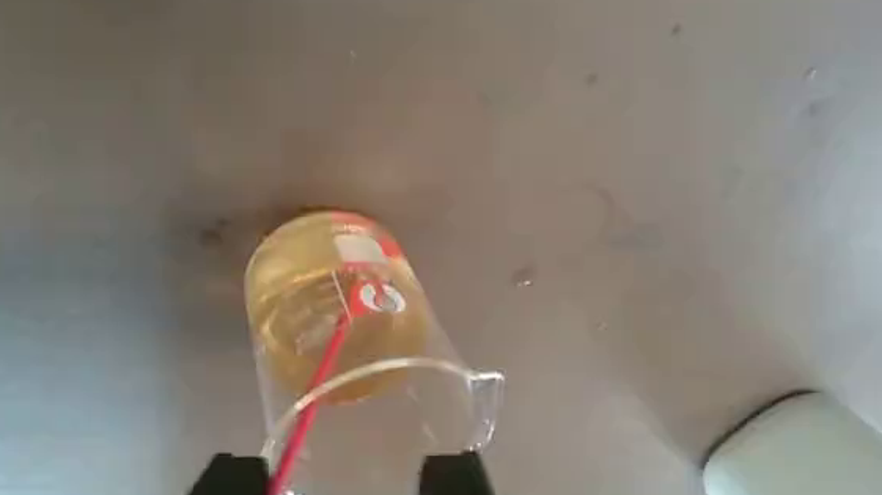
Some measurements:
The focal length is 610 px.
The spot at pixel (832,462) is 5.6 cm above the work surface.
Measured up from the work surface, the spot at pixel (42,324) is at 0.0 cm.
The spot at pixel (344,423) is 5.7 cm above the work surface.
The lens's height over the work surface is 21.2 cm.
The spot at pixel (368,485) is 8.7 cm above the work surface.
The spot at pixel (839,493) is 7.5 cm above the work surface.
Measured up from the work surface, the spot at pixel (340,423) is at 5.7 cm.
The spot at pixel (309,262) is 3.2 cm above the work surface.
